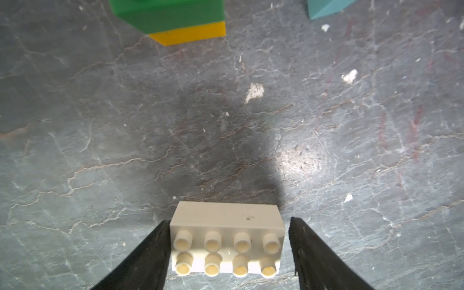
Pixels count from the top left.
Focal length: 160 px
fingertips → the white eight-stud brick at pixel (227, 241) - 0.9 cm
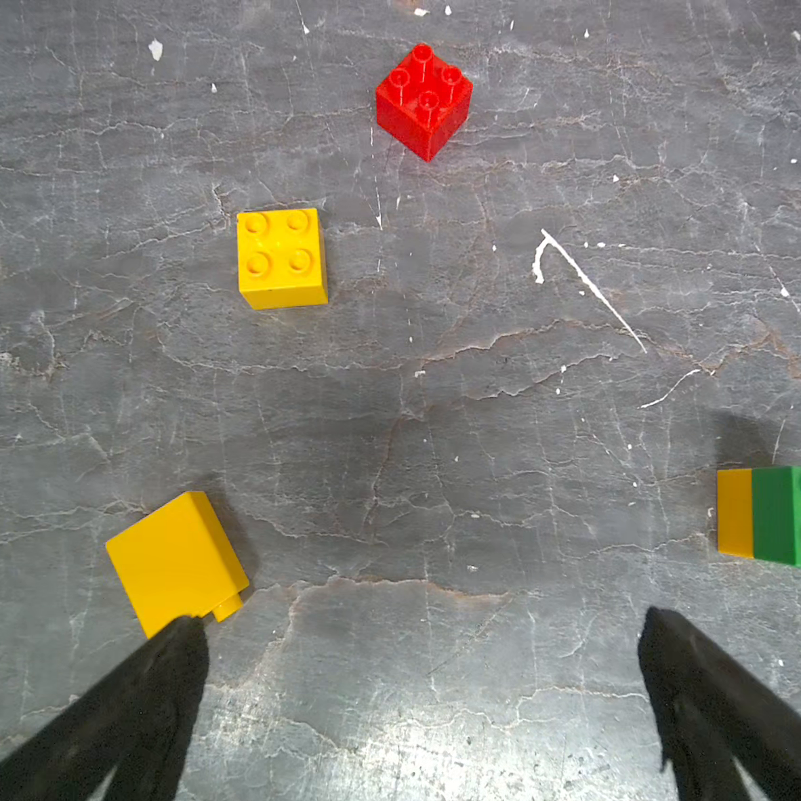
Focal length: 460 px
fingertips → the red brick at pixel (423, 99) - 19.4 cm
